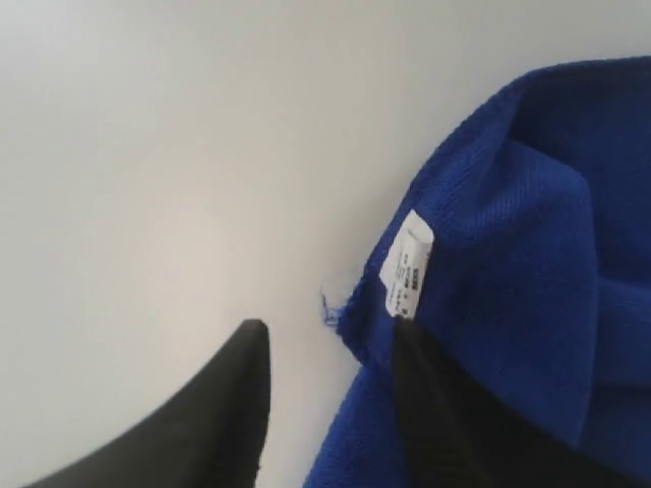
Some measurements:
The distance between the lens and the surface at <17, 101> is nineteen centimetres.
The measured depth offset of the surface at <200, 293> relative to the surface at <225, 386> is ten centimetres.
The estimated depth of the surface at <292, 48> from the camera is nineteen centimetres.
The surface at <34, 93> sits nineteen centimetres from the camera.
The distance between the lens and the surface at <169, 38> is nineteen centimetres.
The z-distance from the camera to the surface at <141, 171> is nineteen centimetres.
